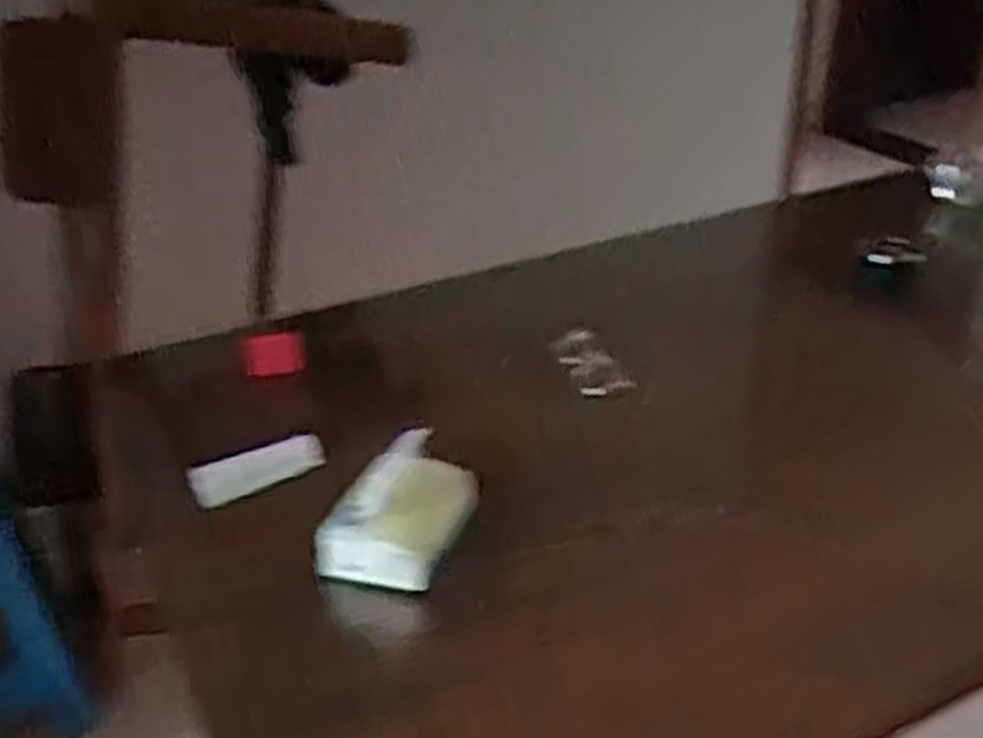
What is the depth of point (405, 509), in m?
0.888
